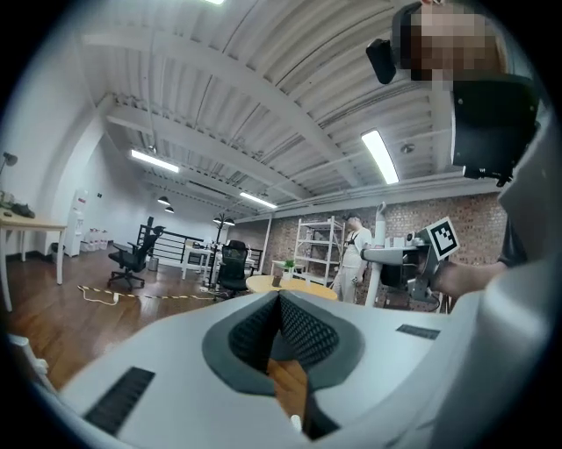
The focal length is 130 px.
Prompt: From where this photo was taken, how far away is the spot at pixel x=239, y=107?
Response: 181 cm or so.

Prompt: how far away is the spot at pixel x=223, y=191 from the camera in this shot
Response: Approximately 497 cm.

Prompt: Measure how far the spot at pixel x=275, y=231 and the spot at pixel x=239, y=107 are from each other.
Response: Straight line: 483 cm.

Prompt: What is the distance between the camera and the spot at pixel x=234, y=118?
Response: 205 cm from the camera.

Prompt: What's the distance between the spot at pixel x=234, y=118 and the spot at pixel x=198, y=195?
Response: Somewhere around 477 cm.

Prompt: Where along the depth axis is the spot at pixel x=275, y=231, counting from the camera?
Response: Roughly 599 cm from the viewpoint.

Prompt: What's the camera's distance to the spot at pixel x=225, y=163?
Response: Maybe 292 cm.

